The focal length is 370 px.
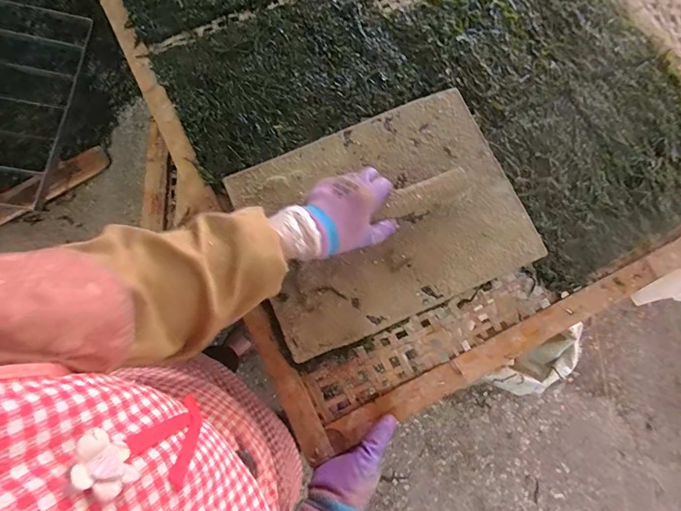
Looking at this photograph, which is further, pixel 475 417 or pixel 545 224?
pixel 475 417

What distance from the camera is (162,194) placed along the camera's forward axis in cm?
59.1

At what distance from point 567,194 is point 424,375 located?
33.7 centimetres

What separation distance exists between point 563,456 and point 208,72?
157.5cm

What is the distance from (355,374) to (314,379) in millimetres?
56

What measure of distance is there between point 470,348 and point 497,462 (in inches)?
41.23

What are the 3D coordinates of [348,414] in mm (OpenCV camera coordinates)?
(10, 207, 481)

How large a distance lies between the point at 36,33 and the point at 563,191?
2.983ft

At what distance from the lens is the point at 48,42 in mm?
655

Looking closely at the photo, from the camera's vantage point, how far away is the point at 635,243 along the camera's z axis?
1.767ft

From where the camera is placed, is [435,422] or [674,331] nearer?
[435,422]

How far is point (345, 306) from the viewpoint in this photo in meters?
0.480

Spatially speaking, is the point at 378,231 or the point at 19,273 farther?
the point at 378,231

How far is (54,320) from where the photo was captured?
0.743ft

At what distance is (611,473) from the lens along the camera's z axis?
50.85 inches

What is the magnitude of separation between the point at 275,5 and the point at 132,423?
627 mm

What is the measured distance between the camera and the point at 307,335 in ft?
1.543

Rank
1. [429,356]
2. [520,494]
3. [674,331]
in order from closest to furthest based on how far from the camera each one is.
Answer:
[429,356], [520,494], [674,331]

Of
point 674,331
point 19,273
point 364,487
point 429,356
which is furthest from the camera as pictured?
point 674,331

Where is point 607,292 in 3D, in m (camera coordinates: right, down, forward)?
(0.366, 0.051, 0.505)

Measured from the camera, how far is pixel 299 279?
0.490 m

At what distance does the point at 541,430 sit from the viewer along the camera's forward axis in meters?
1.317

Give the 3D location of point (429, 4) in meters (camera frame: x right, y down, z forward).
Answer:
(0.150, -0.423, 0.620)
